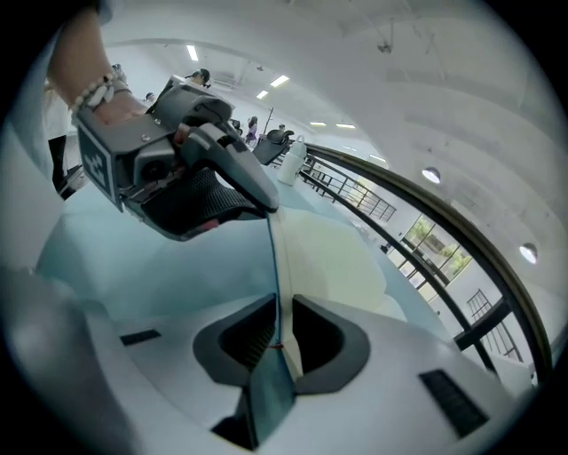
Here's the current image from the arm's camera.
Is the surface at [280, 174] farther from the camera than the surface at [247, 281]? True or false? true
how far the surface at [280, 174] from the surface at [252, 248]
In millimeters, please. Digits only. 473
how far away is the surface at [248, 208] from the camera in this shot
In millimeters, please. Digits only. 134
